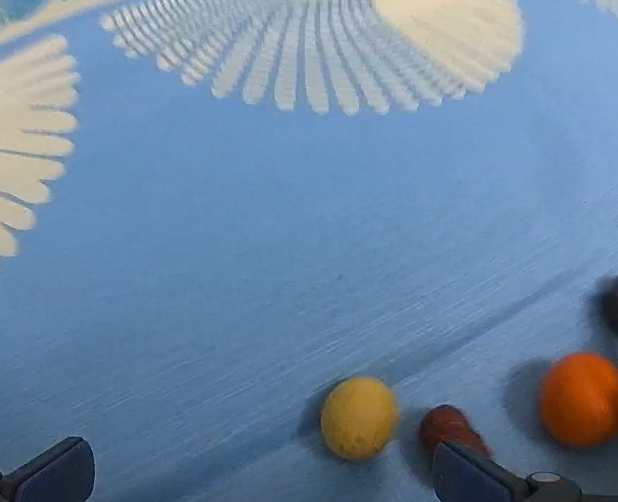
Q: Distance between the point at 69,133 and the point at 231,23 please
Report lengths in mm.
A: 113 mm
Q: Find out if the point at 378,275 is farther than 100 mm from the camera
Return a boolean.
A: true
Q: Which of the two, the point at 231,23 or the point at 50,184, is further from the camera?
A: the point at 231,23
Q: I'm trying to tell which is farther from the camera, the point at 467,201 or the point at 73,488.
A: the point at 467,201
